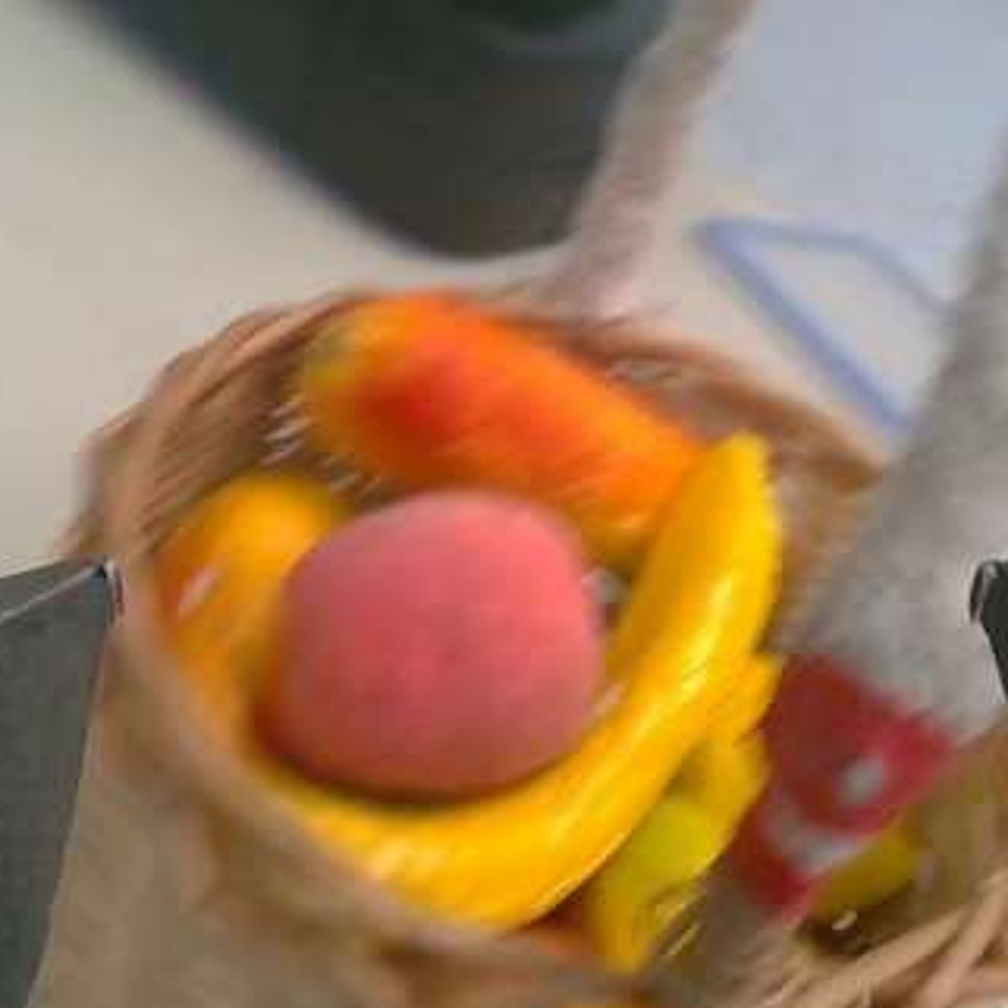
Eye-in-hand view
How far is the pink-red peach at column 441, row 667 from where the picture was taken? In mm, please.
207 millimeters
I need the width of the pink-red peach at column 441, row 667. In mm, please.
57 millimeters
